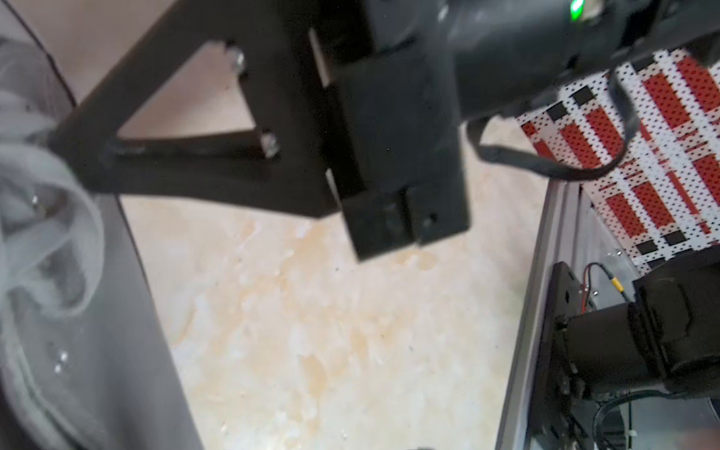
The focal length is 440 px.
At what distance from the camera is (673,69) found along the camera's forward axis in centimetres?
53.2

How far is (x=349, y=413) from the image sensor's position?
224mm

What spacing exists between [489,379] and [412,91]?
0.28m

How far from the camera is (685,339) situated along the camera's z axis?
31.4cm

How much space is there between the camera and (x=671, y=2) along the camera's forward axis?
0.361 feet

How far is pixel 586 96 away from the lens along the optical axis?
0.58 meters

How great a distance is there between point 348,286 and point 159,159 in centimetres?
15.6

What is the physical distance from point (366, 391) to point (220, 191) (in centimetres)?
15.4

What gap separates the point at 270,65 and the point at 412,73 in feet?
0.11

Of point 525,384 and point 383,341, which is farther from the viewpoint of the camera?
point 525,384

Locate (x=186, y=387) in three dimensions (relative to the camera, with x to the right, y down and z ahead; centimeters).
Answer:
(-7.0, 6.2, 17.1)

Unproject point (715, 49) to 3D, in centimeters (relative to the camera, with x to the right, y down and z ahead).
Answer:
(9.5, -4.4, 12.9)

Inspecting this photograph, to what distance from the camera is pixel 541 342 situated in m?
0.39

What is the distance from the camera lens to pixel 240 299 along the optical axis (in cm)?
20.2

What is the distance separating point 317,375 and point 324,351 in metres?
0.01

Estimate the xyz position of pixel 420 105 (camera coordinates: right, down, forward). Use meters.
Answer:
(0.011, -0.022, 0.087)

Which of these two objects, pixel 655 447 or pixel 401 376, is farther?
pixel 655 447

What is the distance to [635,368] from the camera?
0.35m

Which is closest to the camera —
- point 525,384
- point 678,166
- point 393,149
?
point 393,149

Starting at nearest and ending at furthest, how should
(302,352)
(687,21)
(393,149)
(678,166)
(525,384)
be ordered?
(393,149), (687,21), (302,352), (525,384), (678,166)

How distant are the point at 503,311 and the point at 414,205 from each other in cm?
29.9

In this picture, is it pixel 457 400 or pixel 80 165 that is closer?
pixel 80 165

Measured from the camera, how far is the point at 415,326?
11.28 inches
